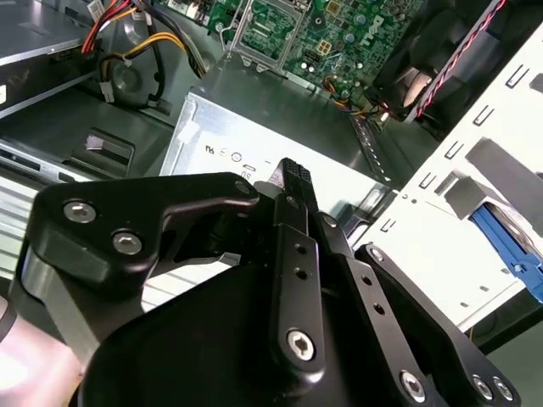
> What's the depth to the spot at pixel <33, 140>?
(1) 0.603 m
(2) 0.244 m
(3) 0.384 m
(2)
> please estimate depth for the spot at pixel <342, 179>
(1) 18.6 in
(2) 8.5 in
(2)
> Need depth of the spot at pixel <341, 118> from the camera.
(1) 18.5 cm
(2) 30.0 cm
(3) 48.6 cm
(2)
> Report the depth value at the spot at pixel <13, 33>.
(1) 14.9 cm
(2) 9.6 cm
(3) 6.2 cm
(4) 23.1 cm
(4)
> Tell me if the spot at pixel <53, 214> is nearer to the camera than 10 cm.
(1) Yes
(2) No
(1)
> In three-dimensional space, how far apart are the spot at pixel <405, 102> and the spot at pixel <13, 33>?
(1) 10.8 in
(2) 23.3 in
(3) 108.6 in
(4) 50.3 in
(1)
